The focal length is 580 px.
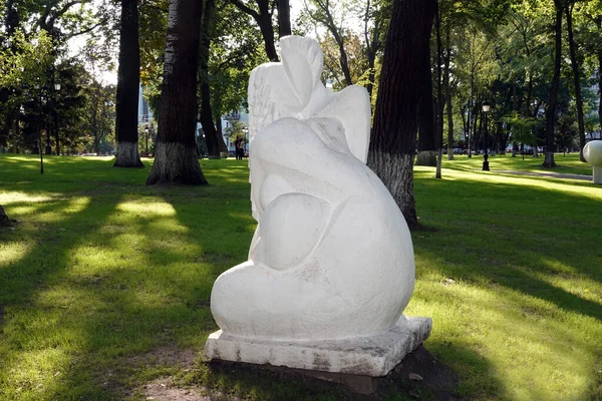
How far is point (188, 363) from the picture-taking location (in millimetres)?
4137

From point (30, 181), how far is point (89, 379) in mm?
13929

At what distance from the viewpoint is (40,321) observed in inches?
194

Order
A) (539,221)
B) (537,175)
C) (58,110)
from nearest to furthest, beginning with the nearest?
(539,221) → (537,175) → (58,110)

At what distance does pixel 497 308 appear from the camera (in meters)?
5.75

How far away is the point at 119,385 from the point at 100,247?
174 inches

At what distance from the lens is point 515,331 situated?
16.6 ft

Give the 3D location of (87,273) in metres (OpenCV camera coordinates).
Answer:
(-2.44, 0.83, 6.59)

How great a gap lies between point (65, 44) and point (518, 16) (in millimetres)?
28780

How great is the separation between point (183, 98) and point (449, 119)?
27.0 metres

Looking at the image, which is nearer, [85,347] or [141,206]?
[85,347]

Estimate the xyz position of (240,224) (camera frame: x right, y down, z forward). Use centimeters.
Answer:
(-104, 40, 986)

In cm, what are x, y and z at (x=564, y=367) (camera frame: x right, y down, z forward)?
(195, 124, 428)

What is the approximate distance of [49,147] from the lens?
43781mm

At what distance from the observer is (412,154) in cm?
934

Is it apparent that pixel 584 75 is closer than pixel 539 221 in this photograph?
No

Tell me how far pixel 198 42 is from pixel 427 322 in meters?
12.1

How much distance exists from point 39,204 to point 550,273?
376 inches

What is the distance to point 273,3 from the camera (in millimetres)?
25562

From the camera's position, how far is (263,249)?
365cm

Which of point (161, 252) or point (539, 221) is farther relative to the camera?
point (539, 221)

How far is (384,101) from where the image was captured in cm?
931

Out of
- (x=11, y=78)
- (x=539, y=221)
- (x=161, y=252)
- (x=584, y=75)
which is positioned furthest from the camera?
(x=584, y=75)
